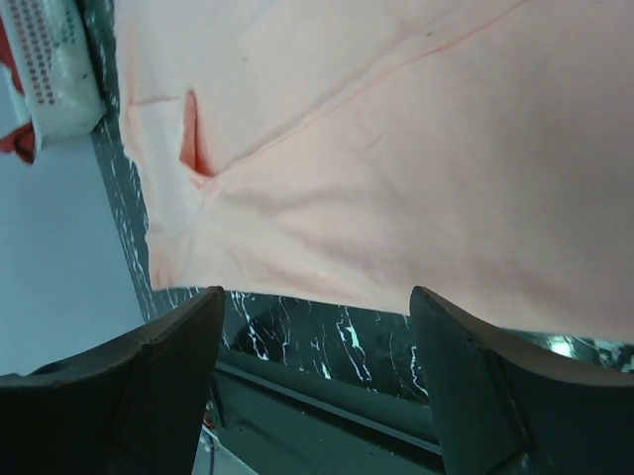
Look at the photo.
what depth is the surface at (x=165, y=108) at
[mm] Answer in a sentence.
The surface at (x=165, y=108) is at a depth of 418 millimeters.

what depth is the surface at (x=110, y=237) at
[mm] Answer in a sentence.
The surface at (x=110, y=237) is at a depth of 810 millimeters.

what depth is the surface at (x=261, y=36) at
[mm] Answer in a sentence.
The surface at (x=261, y=36) is at a depth of 258 millimeters.

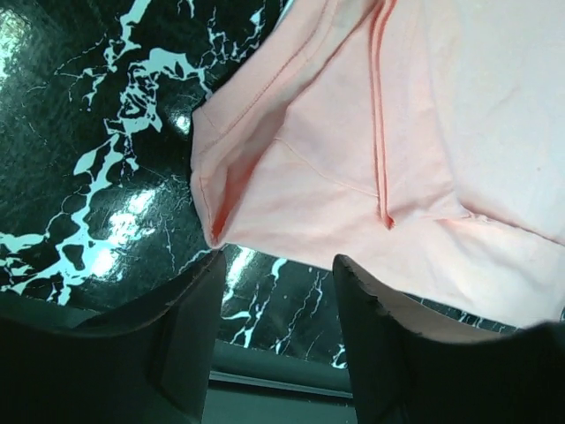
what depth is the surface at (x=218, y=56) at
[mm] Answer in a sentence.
The surface at (x=218, y=56) is at a depth of 188 millimeters.

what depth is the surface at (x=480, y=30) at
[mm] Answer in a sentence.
The surface at (x=480, y=30) is at a depth of 266 millimeters.

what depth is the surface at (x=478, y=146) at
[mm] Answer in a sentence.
The surface at (x=478, y=146) is at a depth of 316 millimeters.

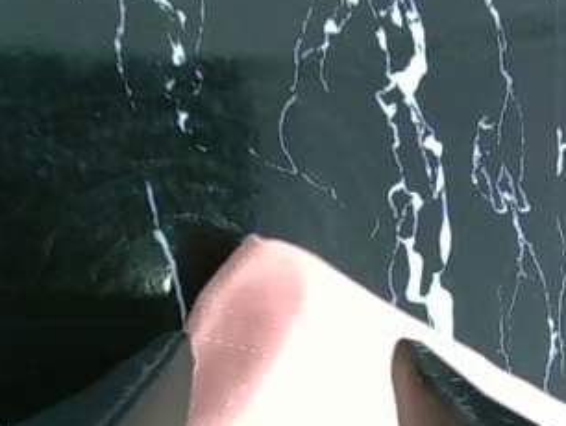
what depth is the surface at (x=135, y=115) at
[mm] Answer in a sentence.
The surface at (x=135, y=115) is at a depth of 144 millimeters.

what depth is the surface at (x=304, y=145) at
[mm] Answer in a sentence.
The surface at (x=304, y=145) is at a depth of 172 millimeters.

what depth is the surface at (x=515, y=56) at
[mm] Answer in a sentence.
The surface at (x=515, y=56) is at a depth of 227 millimeters.

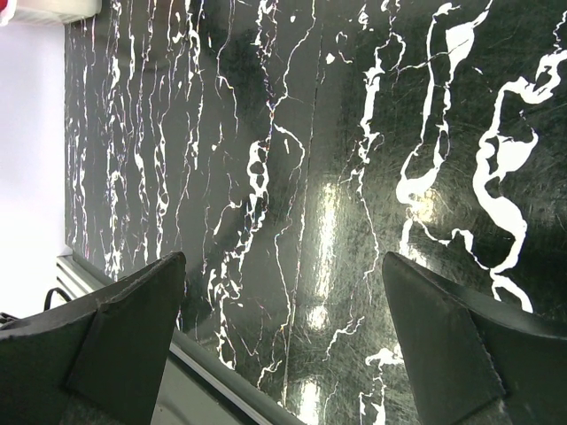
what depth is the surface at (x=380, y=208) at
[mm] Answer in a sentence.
The surface at (x=380, y=208) is at a depth of 202 millimeters.

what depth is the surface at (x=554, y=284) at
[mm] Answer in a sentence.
The surface at (x=554, y=284) is at a depth of 148 millimeters.

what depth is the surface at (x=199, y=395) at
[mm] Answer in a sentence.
The surface at (x=199, y=395) is at a depth of 346 millimeters.

